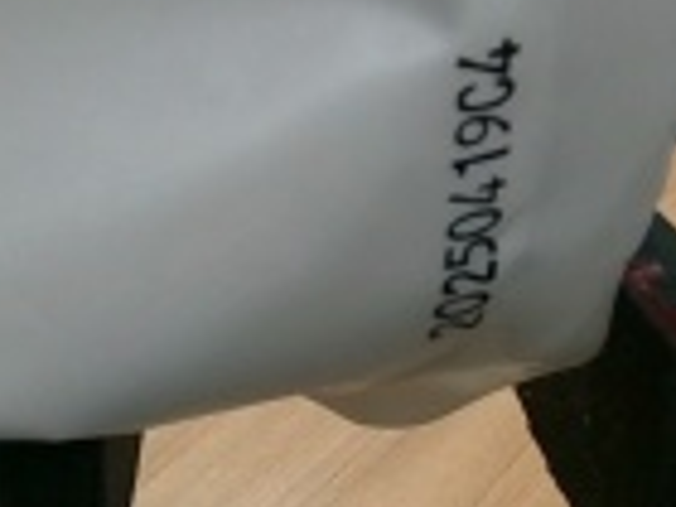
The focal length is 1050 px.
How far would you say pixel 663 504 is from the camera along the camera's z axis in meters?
0.076

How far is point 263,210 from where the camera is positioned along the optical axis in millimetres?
57

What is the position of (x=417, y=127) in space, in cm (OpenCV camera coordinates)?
(0.4, -0.7, 5.8)

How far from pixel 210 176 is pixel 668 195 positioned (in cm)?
34.3

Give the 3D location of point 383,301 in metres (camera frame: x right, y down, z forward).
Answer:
(0.002, 0.003, 0.062)

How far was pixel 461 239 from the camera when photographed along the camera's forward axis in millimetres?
62

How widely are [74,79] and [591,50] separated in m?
0.029

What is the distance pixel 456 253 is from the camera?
0.203 feet

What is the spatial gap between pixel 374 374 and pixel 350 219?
1.2 cm

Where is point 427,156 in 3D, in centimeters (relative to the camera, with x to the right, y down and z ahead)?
(0.5, -0.5, 5.8)

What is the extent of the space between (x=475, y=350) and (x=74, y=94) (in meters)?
0.030

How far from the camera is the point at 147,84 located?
58 mm

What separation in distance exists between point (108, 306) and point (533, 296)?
1.03 inches

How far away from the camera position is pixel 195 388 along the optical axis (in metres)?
0.062

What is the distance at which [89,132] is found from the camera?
5.8 centimetres

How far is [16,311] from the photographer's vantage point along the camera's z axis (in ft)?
0.191

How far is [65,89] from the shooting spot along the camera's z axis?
5.8 centimetres
